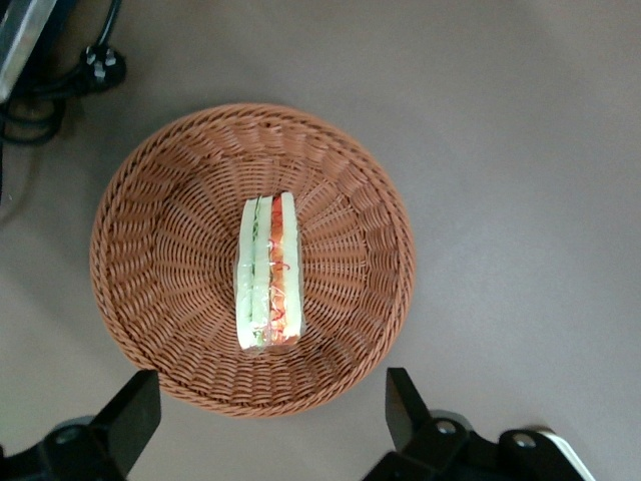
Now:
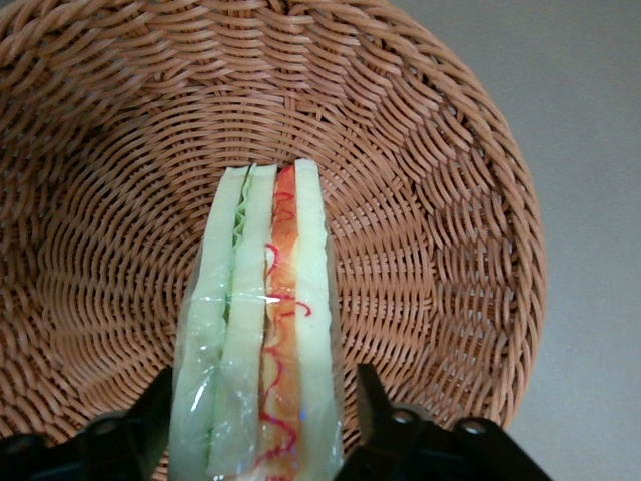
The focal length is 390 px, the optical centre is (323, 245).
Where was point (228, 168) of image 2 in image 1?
[247, 200]
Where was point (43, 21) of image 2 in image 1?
[158, 146]
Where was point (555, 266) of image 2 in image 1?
[438, 236]
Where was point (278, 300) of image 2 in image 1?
[275, 263]
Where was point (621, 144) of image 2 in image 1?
[470, 163]
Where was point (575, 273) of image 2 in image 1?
[451, 239]
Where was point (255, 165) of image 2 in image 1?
[261, 197]
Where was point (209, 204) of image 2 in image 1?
[239, 220]
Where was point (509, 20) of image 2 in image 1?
[396, 100]
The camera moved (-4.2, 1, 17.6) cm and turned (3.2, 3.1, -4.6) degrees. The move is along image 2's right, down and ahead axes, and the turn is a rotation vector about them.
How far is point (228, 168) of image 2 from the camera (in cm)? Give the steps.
Match in image 1: (247, 200)
Lens distortion: small
With the camera's turn undone = (247, 200) rotated by (-3.2, -3.1, 4.6) degrees = (228, 215)
Parallax in y = 215 - 168 = 47 px
Pixels from centre = 215 - 245 = -30 px
Depth = (focal length * move down - pixels from centre * move ahead) / parallax = (390 * 1 - (-30) * 17.6) / 47 = (390 - (-528)) / 47 = 918 / 47 = 19.5 cm
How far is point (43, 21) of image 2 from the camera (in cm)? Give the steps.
Match in image 1: (158, 146)
Lens distortion: small
With the camera's turn undone = (158, 146) rotated by (-3.2, -3.1, 4.6) degrees = (143, 153)
Parallax in y = 153 - 21 = 132 px
Pixels from centre = 153 - 245 = -92 px
Depth = (focal length * move down - pixels from centre * move ahead) / parallax = (390 * 1 - (-92) * 17.6) / 132 = (390 - (-1619.2)) / 132 = 2009.2 / 132 = 15.2 cm
